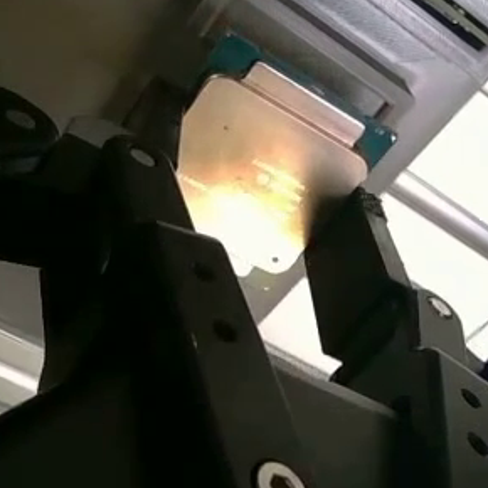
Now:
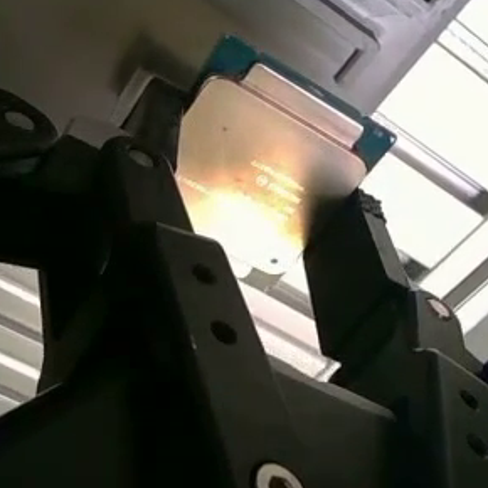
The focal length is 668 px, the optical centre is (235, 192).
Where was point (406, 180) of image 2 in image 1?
[437, 245]
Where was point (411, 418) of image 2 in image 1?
on the gripper
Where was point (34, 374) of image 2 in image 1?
hidden
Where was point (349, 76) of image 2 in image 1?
hidden
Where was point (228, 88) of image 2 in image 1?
moved
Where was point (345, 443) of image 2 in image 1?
on the gripper
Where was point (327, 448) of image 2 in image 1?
on the gripper
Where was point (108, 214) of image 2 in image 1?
on the gripper
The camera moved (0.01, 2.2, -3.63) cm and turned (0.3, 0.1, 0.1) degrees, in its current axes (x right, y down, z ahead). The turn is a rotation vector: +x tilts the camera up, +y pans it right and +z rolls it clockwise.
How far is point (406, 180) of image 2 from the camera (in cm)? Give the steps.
Same point in image 1: (437, 245)
Lens distortion: small
With the camera's turn undone = (437, 245) rotated by (-0.3, -0.1, -0.1) degrees = (436, 248)
Shift in y = 248 - 180 = 68 px
Pixels from centre = 248 - 192 = 56 px
Depth = (focal length * move down - pixels from centre * move ahead) / shift = (668 * 2.2 - 56 * (-3.63)) / 68 = (1469.6 - (-203.28)) / 68 = 1672.88 / 68 = 24.6 cm
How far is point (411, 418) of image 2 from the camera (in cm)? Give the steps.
Same point in image 1: it moves with the camera, so can't triangulate
Depth: about 9.0 cm
